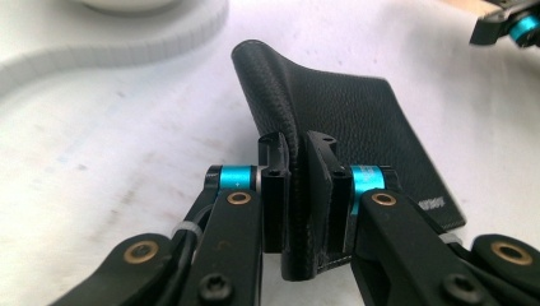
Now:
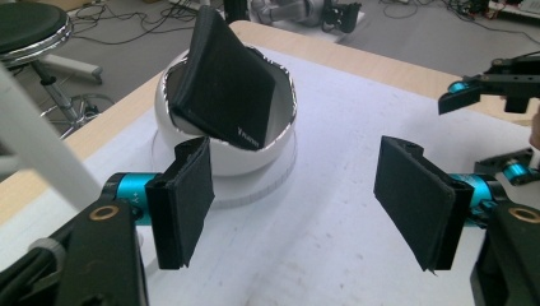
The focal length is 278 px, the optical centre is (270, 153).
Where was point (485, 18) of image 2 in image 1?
out of view
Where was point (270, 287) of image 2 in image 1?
[173, 171]
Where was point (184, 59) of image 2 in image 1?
out of view
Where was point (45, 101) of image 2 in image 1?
out of view
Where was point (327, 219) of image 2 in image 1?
hidden
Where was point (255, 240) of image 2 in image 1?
[153, 109]
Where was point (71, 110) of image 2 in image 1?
out of view
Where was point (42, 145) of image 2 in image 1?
out of view
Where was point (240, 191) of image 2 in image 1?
[130, 39]
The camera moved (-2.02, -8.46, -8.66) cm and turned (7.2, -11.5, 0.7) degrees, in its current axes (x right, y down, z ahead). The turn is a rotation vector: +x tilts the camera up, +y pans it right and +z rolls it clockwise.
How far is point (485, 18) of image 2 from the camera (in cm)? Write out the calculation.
Match in image 1: out of view, so can't triangulate
Estimated depth ≈ 200.7 cm
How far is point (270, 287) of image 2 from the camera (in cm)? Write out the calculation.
Match in image 1: (173, 171)
Lens distortion: small
With the camera's turn undone = (173, 171) rotated by (-7.2, 11.5, -0.7) degrees = (232, 206)
Parallax in y = 206 − 287 = -81 px
Pixels from centre = 206 − 153 = 53 px
Depth = (focal length × move down − pixels from centre × move ahead) / parallax = (278 × (-8.46) − 53 × (-8.66)) / (-81) = (-2351.88 − (-458.98)) / (-81) = -1892.9 / (-81) = 23.4 cm
